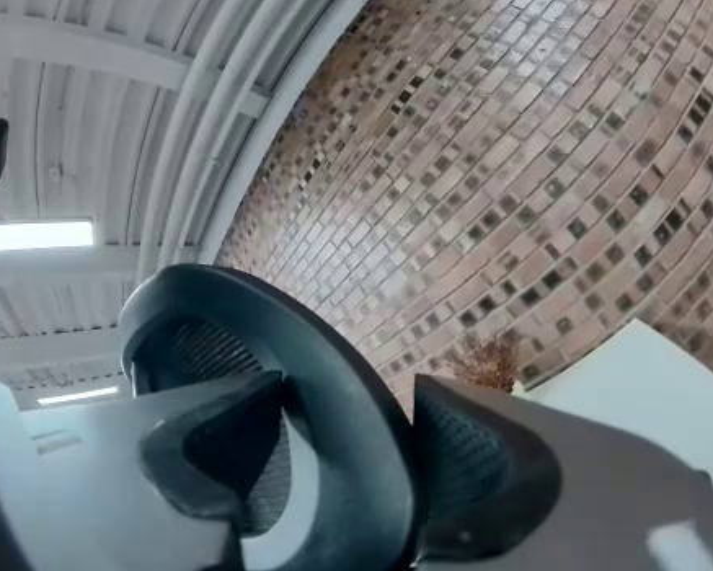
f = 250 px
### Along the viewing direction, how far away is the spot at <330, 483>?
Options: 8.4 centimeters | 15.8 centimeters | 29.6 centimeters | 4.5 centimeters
8.4 centimeters

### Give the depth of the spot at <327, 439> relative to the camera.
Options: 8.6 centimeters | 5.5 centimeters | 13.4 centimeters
8.6 centimeters

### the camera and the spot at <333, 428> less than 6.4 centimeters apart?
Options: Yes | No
No

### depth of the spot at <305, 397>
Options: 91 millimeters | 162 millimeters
91 millimeters

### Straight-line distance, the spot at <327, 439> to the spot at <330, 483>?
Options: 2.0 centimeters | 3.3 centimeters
2.0 centimeters

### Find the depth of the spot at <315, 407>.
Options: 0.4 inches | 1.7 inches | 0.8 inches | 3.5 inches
3.5 inches

